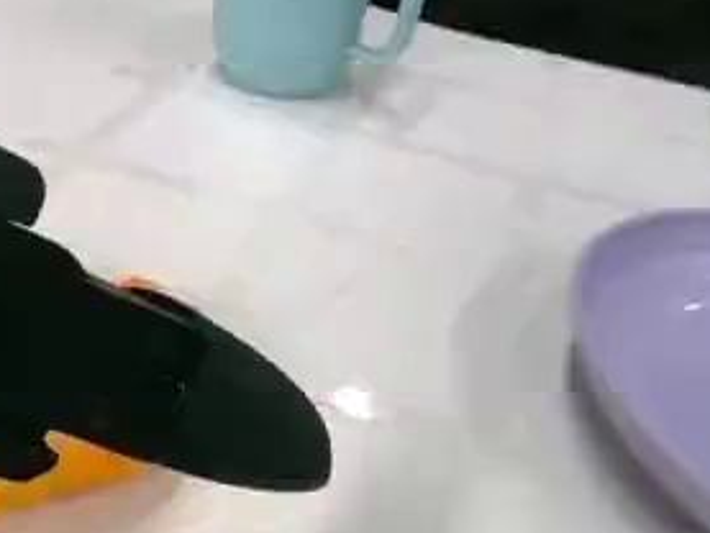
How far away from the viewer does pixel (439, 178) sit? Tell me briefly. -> Close to 44.5 centimetres.
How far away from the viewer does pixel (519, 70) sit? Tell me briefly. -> Close to 57.8 centimetres.
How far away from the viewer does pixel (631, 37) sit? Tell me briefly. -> Close to 83.4 centimetres.
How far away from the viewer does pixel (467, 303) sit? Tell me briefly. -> Close to 36.4 centimetres.
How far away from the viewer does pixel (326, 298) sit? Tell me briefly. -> Close to 35.1 centimetres.
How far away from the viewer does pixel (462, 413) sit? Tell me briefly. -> Close to 31.3 centimetres.
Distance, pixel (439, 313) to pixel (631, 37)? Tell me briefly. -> Around 55.5 centimetres, point to point.
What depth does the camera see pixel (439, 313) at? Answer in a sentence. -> It's 35.6 centimetres away.
